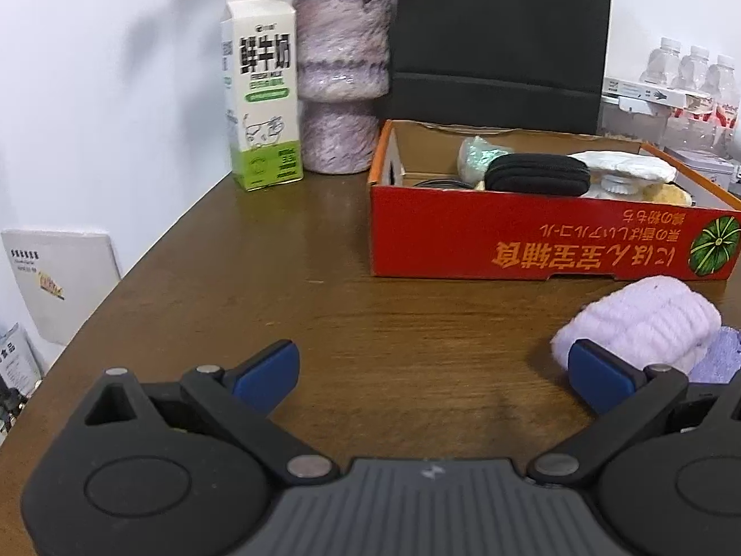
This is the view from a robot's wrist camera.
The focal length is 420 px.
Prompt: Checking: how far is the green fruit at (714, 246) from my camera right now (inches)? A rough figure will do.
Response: About 12 inches.

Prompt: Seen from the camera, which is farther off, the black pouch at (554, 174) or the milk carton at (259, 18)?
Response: It would be the milk carton.

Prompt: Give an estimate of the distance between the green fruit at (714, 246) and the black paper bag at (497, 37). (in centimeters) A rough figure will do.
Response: Estimated: 32 centimeters.

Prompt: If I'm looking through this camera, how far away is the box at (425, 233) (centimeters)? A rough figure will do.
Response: The camera is 29 centimeters from the box at (425, 233).

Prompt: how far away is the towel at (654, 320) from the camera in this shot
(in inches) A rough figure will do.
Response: Depth: 7 inches.

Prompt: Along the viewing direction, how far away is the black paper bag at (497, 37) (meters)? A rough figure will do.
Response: About 0.44 meters from the camera.

